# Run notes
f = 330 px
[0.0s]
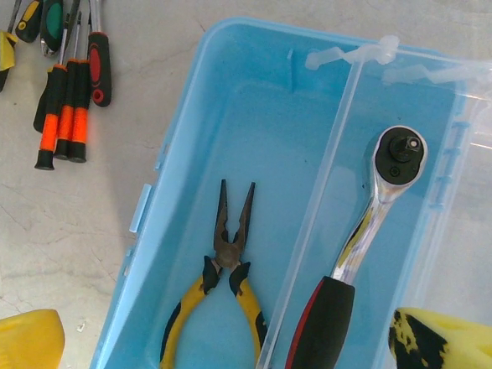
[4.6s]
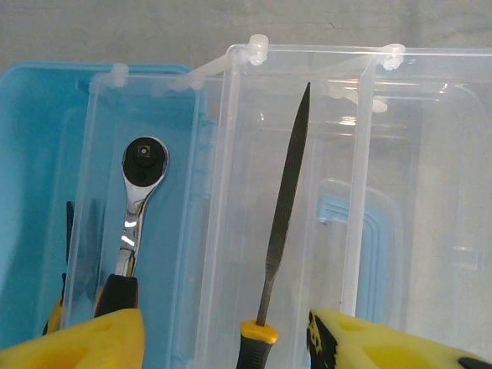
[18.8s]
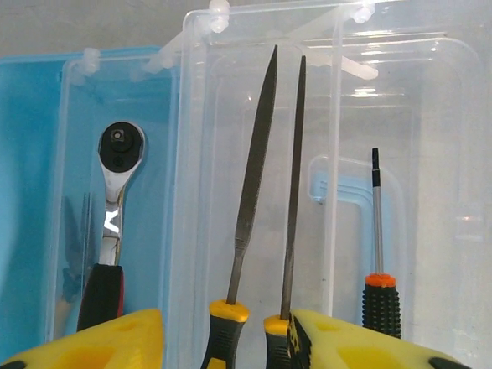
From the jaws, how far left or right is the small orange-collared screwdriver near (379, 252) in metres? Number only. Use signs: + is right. +0.110
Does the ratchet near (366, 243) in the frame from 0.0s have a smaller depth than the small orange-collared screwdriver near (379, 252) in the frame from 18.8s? Yes
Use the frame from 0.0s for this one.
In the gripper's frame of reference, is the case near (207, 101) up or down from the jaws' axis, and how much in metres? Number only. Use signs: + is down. -0.034
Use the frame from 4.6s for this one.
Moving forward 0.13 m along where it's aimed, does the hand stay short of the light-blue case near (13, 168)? Yes
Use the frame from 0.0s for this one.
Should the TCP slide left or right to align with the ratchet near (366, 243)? right
